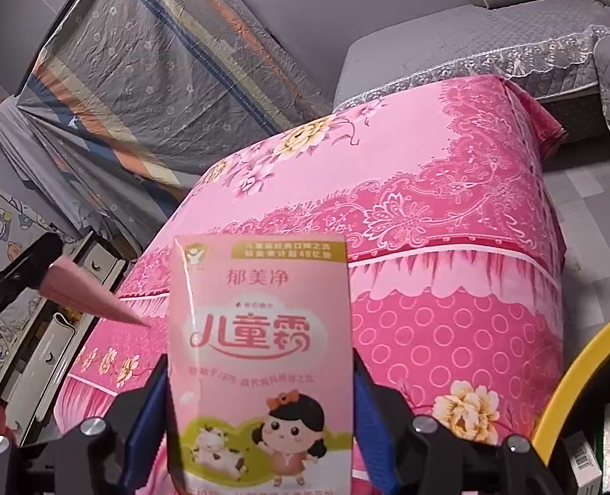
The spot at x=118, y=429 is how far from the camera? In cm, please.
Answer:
7 cm
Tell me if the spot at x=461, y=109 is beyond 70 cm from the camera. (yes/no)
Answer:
no
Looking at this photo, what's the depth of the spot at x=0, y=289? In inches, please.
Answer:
5 in
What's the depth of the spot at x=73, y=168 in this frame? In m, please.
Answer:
1.92 m
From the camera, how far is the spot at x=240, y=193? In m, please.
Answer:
0.61 m
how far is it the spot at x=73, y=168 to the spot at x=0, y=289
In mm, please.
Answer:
2365 mm
